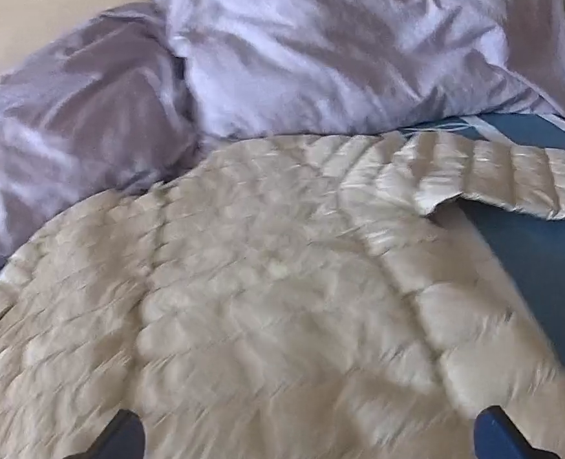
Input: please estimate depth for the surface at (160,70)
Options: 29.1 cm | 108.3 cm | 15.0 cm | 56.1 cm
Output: 56.1 cm
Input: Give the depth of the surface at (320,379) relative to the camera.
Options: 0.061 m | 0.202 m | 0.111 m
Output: 0.202 m
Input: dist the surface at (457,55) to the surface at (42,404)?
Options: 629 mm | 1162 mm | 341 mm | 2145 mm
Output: 629 mm
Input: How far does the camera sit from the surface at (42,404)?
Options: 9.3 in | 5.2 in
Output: 9.3 in
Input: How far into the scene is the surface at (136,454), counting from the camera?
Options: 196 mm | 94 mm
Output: 94 mm
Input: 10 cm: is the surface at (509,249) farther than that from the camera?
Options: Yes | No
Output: Yes
